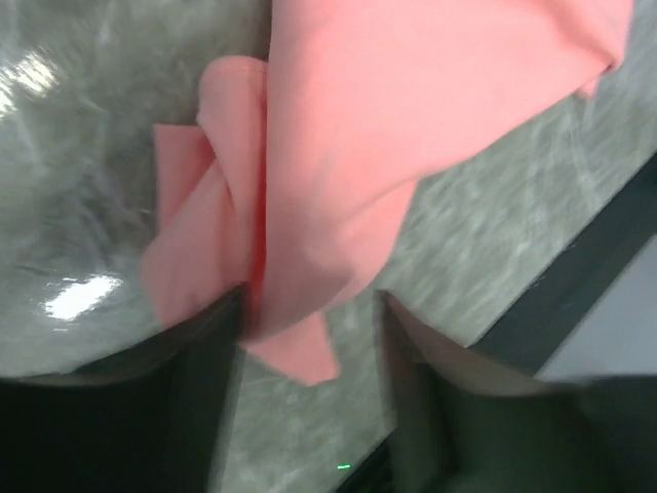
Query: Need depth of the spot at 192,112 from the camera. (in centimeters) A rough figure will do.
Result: The spot at 192,112 sits about 19 cm away.
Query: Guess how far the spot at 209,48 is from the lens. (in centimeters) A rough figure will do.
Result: Around 19 cm.
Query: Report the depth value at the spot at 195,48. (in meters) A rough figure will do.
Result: The camera is 0.18 m from the spot at 195,48.
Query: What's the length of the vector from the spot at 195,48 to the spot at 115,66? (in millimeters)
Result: Looks like 36 mm.
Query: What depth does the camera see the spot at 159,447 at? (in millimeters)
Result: Roughly 78 mm from the viewpoint.
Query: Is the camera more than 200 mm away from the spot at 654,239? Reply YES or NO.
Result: YES
